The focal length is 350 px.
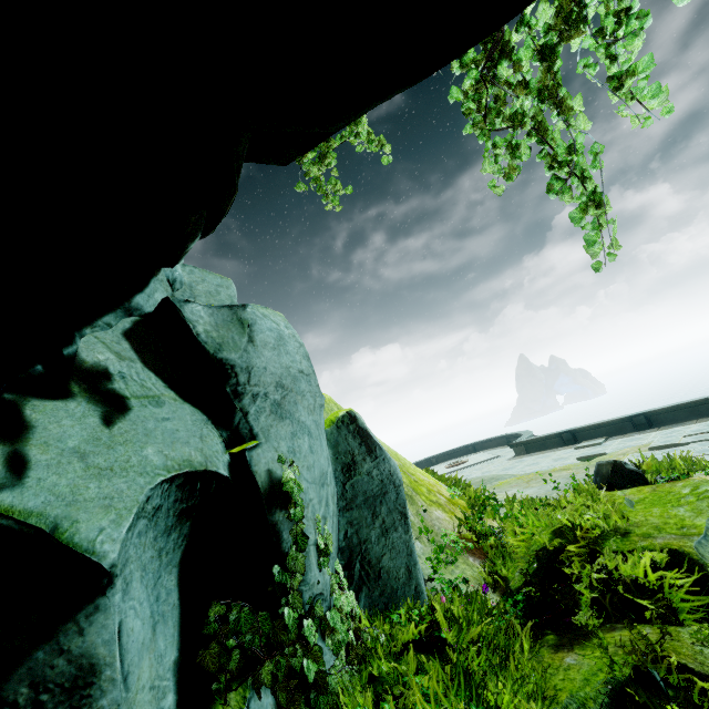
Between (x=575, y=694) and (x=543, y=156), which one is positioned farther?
(x=543, y=156)

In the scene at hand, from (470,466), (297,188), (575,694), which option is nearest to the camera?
(575,694)

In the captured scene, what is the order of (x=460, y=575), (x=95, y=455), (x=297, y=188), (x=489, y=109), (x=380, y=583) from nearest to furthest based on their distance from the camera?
(x=95, y=455) → (x=489, y=109) → (x=380, y=583) → (x=297, y=188) → (x=460, y=575)

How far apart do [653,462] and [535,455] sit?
1694 centimetres

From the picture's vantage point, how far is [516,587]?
4.68m

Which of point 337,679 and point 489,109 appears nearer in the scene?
point 337,679

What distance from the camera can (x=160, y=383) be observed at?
3529mm

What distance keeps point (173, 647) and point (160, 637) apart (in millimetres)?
168

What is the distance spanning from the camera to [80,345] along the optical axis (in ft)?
10.6

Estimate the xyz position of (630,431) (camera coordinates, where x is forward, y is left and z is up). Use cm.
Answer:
(1852, -1444, -402)

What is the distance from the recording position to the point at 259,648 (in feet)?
9.32

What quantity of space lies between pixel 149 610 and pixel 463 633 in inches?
109

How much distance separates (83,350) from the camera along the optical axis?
3.21 meters

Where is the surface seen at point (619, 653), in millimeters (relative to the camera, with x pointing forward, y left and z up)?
(3115, -2332, -2624)

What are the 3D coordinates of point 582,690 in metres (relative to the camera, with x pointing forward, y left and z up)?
(2.92, -1.87, -2.77)

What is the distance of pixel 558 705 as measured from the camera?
9.51ft

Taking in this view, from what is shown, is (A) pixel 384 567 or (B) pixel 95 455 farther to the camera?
(A) pixel 384 567

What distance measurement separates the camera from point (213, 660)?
2670mm

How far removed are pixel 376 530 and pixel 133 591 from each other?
2958 mm

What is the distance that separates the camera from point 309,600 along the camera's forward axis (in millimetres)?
3225

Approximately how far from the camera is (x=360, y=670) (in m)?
3.47

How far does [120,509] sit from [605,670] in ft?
13.5

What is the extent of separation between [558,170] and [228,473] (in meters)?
4.45
